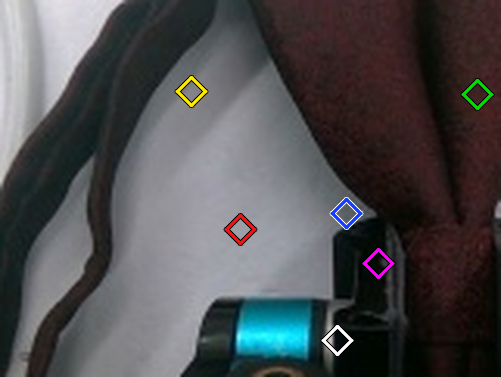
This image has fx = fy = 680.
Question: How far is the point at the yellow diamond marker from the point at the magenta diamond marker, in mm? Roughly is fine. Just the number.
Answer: 54

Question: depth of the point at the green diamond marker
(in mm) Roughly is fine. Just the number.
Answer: 84

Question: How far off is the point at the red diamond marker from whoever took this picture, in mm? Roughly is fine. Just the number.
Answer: 117

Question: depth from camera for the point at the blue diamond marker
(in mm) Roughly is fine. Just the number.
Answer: 113

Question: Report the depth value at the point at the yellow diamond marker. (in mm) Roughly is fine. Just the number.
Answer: 123

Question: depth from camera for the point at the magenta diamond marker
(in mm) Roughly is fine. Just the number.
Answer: 82

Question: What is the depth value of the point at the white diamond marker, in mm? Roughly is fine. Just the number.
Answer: 73

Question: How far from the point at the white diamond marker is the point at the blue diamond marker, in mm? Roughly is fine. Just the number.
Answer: 43

